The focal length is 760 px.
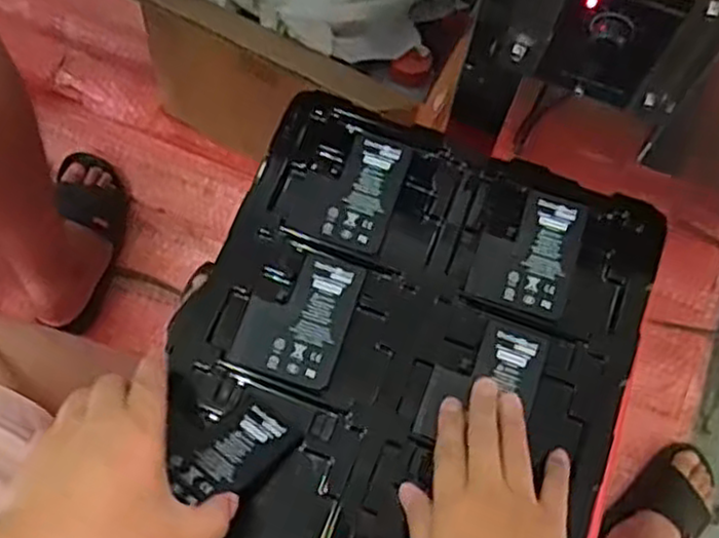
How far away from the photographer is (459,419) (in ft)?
1.519

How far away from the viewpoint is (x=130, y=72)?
3.709ft

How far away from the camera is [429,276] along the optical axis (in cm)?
51.1

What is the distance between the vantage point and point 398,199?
53.0 centimetres

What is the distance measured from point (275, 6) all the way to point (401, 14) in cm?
13.9

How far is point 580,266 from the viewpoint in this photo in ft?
1.691

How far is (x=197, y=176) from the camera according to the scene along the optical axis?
105.8 centimetres

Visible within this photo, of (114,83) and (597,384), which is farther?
(114,83)

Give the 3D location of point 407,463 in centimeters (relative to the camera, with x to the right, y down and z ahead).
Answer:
(2.9, 12.0, 46.8)

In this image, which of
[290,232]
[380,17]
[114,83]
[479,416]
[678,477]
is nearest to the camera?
[479,416]

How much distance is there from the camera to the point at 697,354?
3.338 ft

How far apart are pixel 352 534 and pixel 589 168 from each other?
0.758 metres

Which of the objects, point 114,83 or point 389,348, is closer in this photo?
point 389,348

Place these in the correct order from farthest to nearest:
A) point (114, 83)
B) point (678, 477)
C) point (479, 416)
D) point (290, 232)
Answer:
point (114, 83)
point (678, 477)
point (290, 232)
point (479, 416)

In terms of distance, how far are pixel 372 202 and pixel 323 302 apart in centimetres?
8.0

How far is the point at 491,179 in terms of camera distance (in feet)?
1.765

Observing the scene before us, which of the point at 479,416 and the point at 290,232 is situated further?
the point at 290,232

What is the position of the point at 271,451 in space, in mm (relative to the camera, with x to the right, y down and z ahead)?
(-53, 110, 456)

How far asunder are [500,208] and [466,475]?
0.193 metres

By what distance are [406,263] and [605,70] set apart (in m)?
0.174

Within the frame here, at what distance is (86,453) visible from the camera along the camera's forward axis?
1.175 feet

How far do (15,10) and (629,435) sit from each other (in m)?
1.035

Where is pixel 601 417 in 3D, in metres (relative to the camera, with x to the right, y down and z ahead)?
(0.154, 0.094, 0.482)
